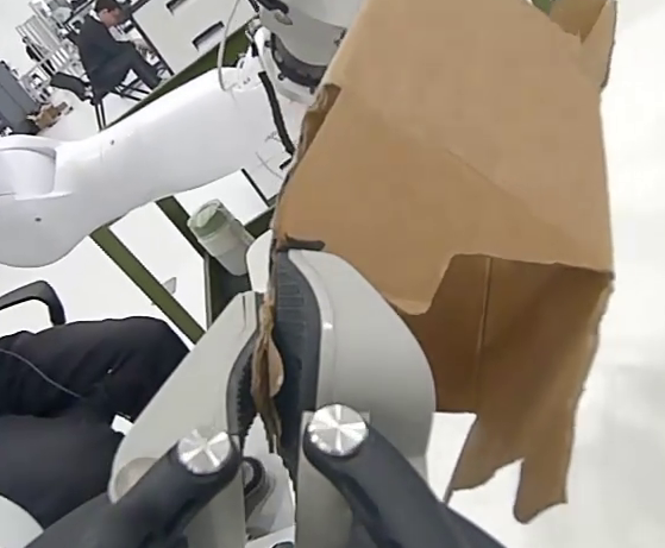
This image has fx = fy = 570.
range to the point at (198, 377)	9.7 cm
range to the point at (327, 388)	9.4 cm
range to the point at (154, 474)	7.6 cm
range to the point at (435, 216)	13.5 cm
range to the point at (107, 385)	93.1 cm
